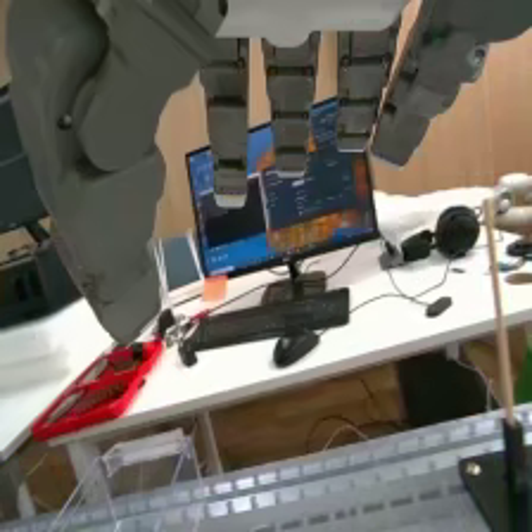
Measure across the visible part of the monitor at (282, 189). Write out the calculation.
True span: about 54.3 cm
Edge pixels: (194, 214), (368, 165)
Span in pixels = sqrt((368 - 194)^2 + (214 - 165)^2) = 181 px
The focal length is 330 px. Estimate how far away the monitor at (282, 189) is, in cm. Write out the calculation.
Depth = focal length * true span / span in pixels = 330 * 54.3 / 181 = 99.0 cm
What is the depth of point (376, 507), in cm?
28.1
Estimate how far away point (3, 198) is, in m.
1.09
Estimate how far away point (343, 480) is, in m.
0.31
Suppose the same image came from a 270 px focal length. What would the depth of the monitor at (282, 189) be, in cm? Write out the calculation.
Depth = focal length * true span / span in pixels = 270 * 54.3 / 181 = 81.0 cm
